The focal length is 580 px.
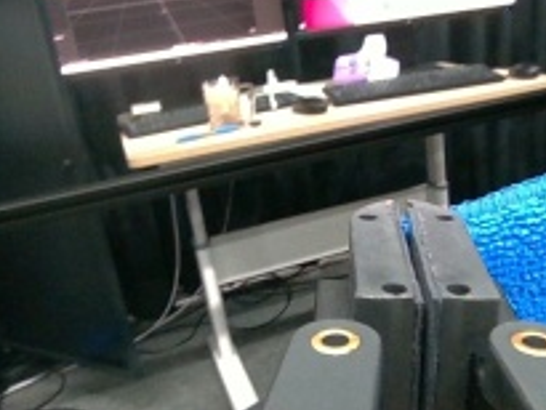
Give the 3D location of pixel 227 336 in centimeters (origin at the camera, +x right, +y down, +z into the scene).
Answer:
(-12.2, 37.0, 164.0)

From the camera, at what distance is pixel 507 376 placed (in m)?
0.06

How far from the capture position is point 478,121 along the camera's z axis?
3.680ft

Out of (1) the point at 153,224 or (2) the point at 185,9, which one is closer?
(2) the point at 185,9

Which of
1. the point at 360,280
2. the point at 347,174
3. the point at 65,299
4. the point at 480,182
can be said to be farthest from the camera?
the point at 480,182

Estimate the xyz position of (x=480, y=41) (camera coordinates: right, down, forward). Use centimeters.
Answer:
(79.3, -62.5, 213.6)

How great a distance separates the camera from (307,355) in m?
0.07

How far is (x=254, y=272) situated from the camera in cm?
168.0

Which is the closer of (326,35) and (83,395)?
(326,35)

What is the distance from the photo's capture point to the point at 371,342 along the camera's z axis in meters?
0.07

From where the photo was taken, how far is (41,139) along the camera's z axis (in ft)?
4.47

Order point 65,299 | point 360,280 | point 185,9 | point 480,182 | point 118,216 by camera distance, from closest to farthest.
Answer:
point 360,280
point 185,9
point 65,299
point 118,216
point 480,182

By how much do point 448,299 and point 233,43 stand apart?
1463 millimetres

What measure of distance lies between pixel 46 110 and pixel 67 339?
0.63 meters

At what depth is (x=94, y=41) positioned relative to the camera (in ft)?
4.43

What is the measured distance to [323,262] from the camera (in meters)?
2.16

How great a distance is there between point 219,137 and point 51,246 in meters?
0.61

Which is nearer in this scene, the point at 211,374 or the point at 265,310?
the point at 211,374

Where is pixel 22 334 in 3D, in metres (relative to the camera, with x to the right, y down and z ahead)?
(-0.703, 0.369, 1.728)

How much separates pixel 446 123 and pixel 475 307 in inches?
42.50

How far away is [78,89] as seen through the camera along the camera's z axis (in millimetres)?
1758

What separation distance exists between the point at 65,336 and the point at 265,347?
21.78 inches

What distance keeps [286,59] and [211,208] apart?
520 millimetres
